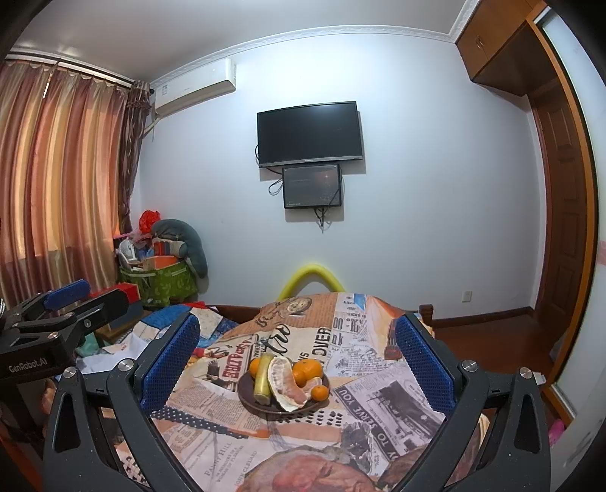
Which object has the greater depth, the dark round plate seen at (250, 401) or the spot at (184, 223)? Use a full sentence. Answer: In this photo, of the dark round plate seen at (250, 401) and the spot at (184, 223), the more distant one is the spot at (184, 223).
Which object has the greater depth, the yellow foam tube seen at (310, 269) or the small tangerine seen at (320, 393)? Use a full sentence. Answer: In this photo, of the yellow foam tube seen at (310, 269) and the small tangerine seen at (320, 393), the more distant one is the yellow foam tube.
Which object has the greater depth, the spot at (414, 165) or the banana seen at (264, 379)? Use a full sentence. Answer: In this photo, of the spot at (414, 165) and the banana seen at (264, 379), the more distant one is the spot at (414, 165).
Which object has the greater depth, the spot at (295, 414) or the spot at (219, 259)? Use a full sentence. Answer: In this photo, of the spot at (295, 414) and the spot at (219, 259), the more distant one is the spot at (219, 259).
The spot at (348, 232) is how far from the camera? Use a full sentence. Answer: The spot at (348, 232) appears at a camera distance of 1.60 metres.
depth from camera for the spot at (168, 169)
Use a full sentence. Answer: The scene depth at the spot at (168, 169) is 1.82 metres.
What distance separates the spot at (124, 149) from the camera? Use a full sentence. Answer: The scene depth at the spot at (124, 149) is 1.57 metres.
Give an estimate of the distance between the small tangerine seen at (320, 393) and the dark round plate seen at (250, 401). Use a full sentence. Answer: Measured point to point, the small tangerine seen at (320, 393) and the dark round plate seen at (250, 401) are 0.14 metres apart.
